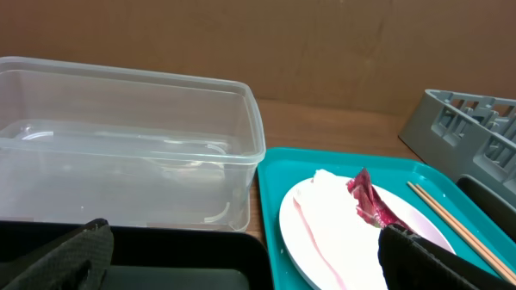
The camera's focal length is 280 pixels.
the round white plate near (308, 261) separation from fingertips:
8.2 inches
